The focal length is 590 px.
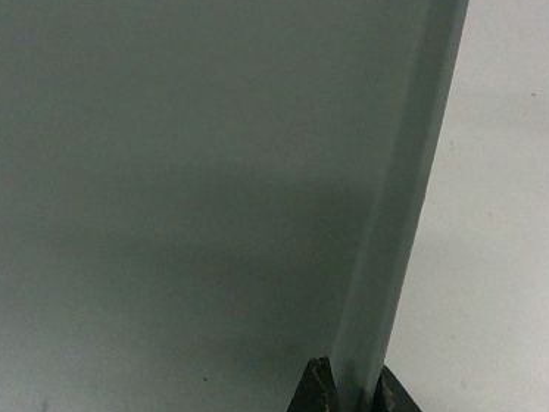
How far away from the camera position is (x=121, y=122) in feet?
0.428

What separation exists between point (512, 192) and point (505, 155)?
0.013 metres

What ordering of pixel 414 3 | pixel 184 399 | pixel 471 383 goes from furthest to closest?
pixel 471 383 → pixel 414 3 → pixel 184 399

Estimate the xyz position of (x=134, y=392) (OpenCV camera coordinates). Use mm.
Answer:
(-27, 36, 110)

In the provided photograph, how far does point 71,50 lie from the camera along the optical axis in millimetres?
138

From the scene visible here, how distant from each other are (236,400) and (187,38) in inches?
3.14

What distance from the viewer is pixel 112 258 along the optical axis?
0.393ft

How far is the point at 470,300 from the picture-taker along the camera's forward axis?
178mm

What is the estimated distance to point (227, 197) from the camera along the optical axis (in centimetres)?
12.2

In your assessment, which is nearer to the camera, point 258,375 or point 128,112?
point 258,375

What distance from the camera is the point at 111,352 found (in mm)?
113

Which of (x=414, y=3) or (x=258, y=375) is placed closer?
(x=258, y=375)

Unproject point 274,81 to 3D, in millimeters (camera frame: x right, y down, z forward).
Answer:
(0, -27, 130)

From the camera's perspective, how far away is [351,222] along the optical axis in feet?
0.383

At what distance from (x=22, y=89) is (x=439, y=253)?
0.127 metres

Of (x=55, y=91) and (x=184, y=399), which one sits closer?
(x=184, y=399)

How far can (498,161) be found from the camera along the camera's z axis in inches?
7.62

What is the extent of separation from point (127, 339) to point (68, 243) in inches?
0.95

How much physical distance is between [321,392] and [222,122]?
0.064 m

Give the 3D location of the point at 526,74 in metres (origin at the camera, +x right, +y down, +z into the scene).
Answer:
(0.086, -0.045, 0.203)

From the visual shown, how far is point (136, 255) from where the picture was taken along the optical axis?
0.393 feet

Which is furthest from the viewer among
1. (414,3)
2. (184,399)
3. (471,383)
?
(471,383)

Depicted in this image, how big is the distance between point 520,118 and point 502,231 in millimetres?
41
